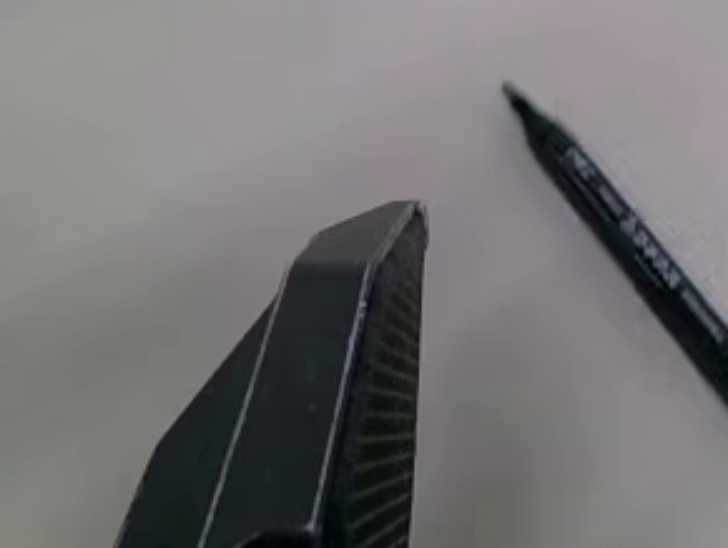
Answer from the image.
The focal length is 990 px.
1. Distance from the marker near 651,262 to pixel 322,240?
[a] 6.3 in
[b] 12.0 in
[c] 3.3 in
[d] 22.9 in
a
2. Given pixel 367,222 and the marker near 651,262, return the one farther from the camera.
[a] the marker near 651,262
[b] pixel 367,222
a
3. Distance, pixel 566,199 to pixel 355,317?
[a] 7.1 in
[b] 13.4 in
a
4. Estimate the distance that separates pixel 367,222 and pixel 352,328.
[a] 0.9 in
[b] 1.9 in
a
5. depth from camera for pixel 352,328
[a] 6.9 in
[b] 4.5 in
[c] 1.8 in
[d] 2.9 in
d
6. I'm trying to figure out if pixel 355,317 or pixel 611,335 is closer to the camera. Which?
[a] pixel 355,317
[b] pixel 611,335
a
